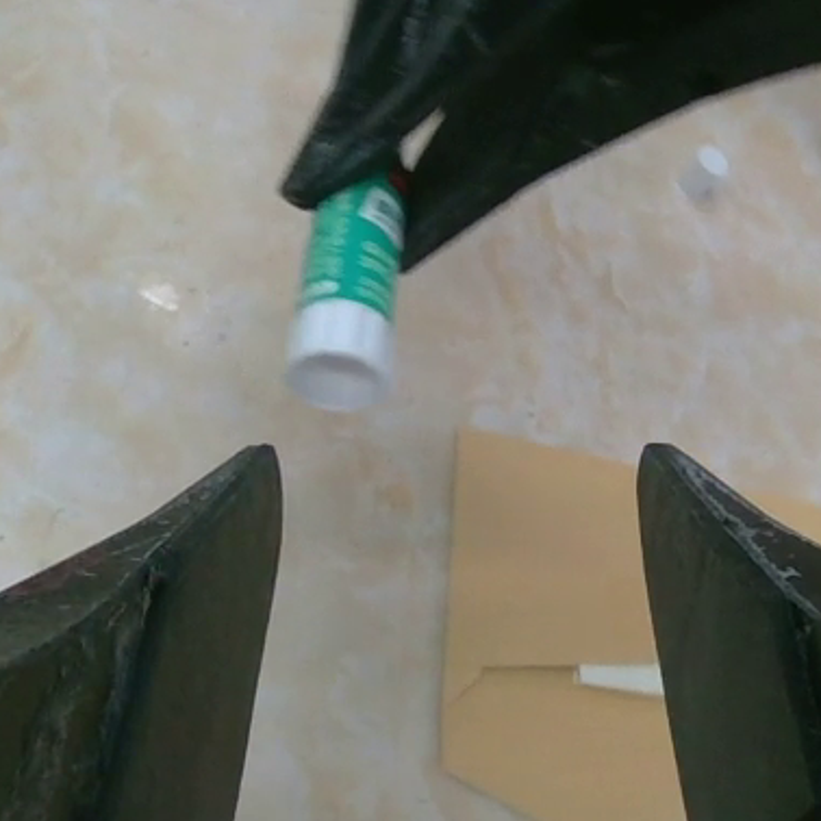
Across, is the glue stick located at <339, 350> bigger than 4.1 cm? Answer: No
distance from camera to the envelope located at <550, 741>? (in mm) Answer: 340
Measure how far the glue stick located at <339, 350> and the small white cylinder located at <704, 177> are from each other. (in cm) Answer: 36.8
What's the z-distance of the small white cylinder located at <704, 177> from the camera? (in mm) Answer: 495
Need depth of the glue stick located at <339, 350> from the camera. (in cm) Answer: 16.7
